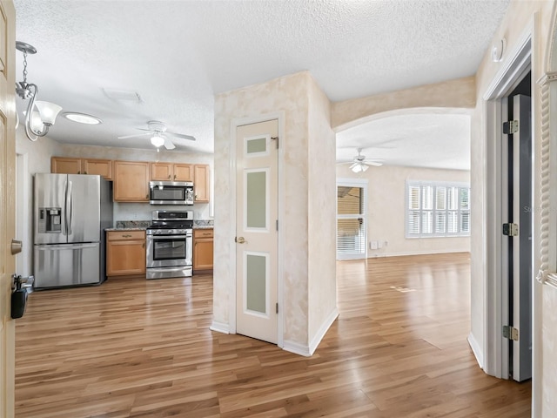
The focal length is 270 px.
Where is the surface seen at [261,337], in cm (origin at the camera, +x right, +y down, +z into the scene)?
(-16, 123, 258)

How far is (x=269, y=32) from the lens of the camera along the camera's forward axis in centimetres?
186

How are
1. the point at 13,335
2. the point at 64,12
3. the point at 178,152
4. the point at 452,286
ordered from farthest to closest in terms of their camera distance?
the point at 178,152 > the point at 452,286 > the point at 64,12 > the point at 13,335

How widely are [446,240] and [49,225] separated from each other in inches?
365

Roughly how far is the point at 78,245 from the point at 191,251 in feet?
5.82

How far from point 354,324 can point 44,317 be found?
11.7 feet

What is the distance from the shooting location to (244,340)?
8.52ft

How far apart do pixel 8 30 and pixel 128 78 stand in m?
1.69

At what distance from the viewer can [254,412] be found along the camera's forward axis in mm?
1655

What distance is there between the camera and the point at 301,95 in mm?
2379

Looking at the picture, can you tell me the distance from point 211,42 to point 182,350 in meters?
2.56

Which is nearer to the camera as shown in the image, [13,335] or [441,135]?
[13,335]

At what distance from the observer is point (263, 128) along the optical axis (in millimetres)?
2584

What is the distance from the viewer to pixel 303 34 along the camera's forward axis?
1.87 meters

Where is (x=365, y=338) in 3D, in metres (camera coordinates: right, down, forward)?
(0.85, 1.26, 2.62)

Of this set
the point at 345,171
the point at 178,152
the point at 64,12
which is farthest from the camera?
the point at 345,171

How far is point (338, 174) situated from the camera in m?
7.04

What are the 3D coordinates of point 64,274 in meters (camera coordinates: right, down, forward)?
(-3.41, 1.05, 4.28)

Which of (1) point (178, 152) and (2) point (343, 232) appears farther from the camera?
(2) point (343, 232)

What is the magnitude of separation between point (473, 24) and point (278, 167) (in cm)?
168

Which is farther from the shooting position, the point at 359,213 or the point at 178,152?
the point at 359,213

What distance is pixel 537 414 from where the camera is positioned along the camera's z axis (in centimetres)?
119

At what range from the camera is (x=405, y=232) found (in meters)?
7.46
